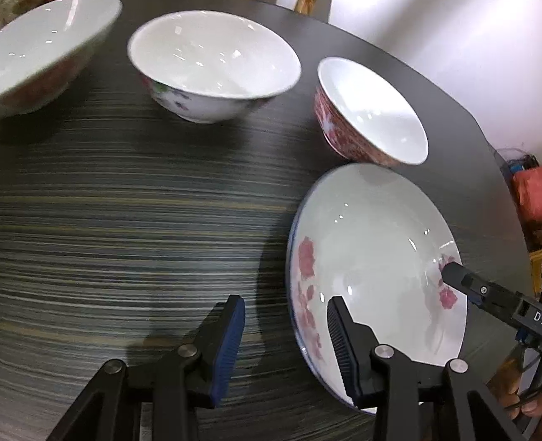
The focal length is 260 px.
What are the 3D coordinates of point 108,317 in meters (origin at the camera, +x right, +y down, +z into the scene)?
(-0.083, 0.048, 0.104)

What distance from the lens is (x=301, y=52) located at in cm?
25.9

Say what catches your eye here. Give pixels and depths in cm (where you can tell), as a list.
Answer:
- white floral bowl [210,66]: 16.8 cm
- red-patterned bowl [368,111]: 21.7 cm
- dark striped round table [101,216]: 12.1 cm
- wide white bowl [30,53]

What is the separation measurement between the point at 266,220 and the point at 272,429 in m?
0.127

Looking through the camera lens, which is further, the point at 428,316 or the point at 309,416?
the point at 428,316

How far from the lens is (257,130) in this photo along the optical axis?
184 mm

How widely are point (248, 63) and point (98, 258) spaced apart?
16.4cm

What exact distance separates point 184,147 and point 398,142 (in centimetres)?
17.6

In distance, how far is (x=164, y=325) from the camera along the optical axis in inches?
4.50

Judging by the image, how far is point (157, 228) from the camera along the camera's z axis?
132 millimetres

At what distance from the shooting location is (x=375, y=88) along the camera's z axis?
0.207 m

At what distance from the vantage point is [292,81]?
0.454ft

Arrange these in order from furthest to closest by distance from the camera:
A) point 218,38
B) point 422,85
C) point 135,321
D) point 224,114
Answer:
point 422,85, point 218,38, point 224,114, point 135,321

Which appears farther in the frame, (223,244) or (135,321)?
(223,244)

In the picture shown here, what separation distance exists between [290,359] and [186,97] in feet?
0.494

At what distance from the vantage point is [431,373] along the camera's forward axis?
0.199 feet

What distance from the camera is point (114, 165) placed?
0.134 metres

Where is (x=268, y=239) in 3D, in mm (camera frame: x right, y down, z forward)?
(-1, 11, 154)
